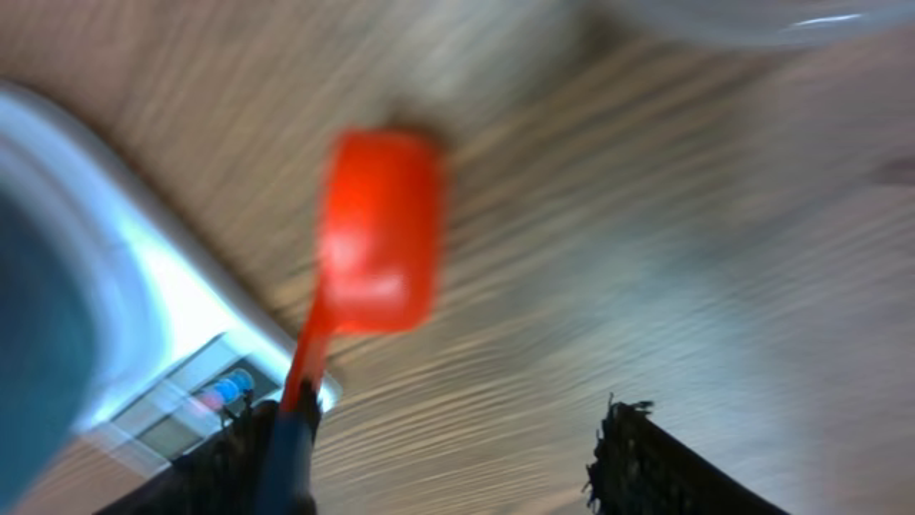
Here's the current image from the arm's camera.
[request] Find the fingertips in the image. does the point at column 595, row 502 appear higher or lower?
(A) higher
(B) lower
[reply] (B)
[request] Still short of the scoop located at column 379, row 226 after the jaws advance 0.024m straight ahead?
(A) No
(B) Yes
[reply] (B)
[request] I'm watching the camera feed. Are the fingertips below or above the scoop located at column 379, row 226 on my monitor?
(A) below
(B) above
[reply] (A)
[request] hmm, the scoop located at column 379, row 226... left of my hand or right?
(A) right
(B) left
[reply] (B)
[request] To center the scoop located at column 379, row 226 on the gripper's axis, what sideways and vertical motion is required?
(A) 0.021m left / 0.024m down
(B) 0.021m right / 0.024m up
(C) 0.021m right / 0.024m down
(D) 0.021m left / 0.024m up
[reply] (D)
